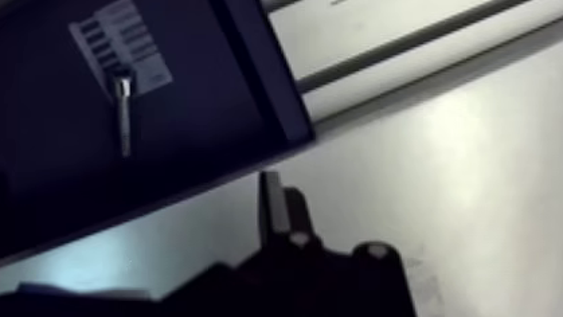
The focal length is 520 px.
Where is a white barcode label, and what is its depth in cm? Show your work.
Pixel: (112, 36)
Opposite edges: (98, 9), (141, 93)
Span in pixels = √((141 − 98)² + (93 − 9)²) = 94 px
Real span ≈ 4.9 cm
Distance = focal length × real span ÷ span in pixels = 520 × 4.9 ÷ 94 = 27.1 cm
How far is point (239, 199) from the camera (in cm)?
29.8
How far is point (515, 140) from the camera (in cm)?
28.6
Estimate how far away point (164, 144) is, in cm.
28.1
